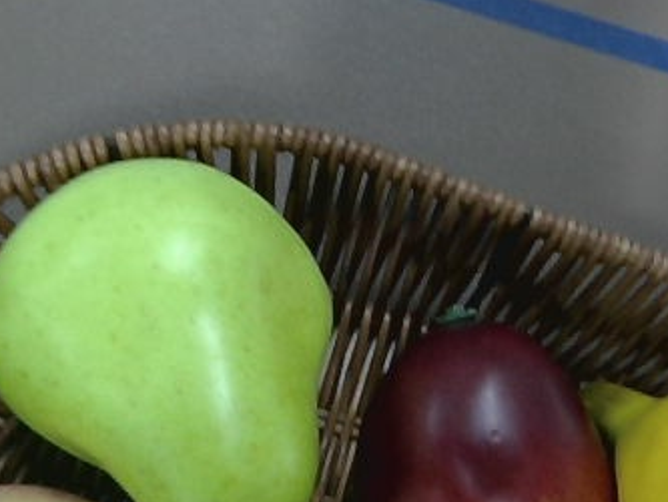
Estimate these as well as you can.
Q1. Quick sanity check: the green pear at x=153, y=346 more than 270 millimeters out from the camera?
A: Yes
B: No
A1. B

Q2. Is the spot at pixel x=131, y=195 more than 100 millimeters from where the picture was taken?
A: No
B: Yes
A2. B

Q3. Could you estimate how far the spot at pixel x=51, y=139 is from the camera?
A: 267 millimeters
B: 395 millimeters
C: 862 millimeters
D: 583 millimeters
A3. A

